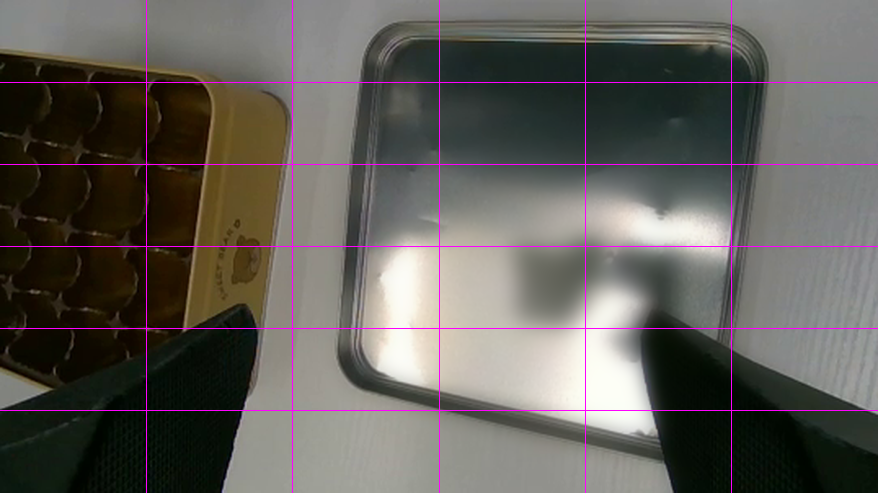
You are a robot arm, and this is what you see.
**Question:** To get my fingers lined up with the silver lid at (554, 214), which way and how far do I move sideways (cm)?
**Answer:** 4.7 centimetres right.

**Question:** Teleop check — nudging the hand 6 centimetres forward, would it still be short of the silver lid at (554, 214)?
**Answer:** Yes.

